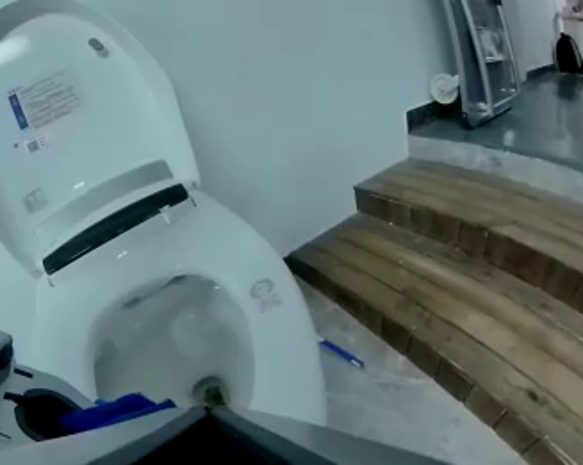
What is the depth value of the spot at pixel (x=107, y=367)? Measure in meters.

approximately 0.360 m

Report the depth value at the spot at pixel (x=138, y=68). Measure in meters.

approximately 0.451 m

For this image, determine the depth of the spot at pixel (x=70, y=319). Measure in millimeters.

approximately 298 mm

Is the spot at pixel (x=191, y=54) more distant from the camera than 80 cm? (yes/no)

no

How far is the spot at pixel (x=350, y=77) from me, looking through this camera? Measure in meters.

approximately 0.907 m

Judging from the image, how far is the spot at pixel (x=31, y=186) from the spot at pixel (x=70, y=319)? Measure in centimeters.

approximately 29.1 cm

